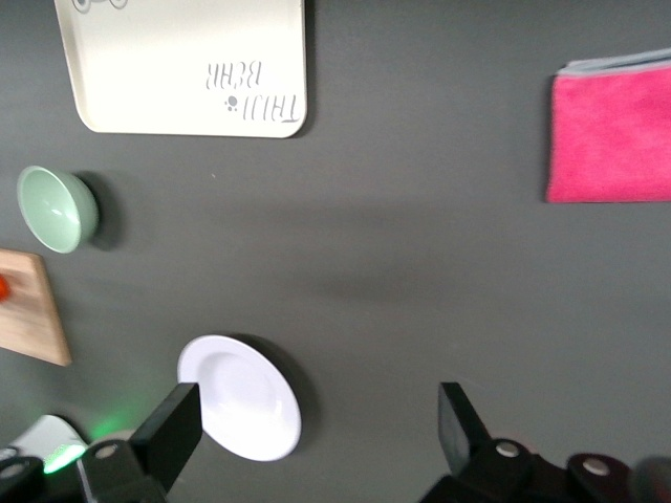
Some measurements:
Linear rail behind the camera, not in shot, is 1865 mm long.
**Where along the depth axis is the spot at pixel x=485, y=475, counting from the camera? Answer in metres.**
About 0.093 m

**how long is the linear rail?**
1865 mm

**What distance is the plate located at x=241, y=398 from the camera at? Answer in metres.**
About 0.648 m

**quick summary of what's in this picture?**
A robot gripper's view of a dark grey surface with a cream tray, a green bowl, a white dish, a pink cloth and part of a wooden board.

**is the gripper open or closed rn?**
It's open, with the two black fingers well apart.

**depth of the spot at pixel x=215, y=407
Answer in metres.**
About 0.671 m

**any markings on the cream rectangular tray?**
Yes, it has grey lettering and a small paw print on it.

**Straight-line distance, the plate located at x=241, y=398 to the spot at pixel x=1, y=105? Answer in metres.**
About 0.637 m

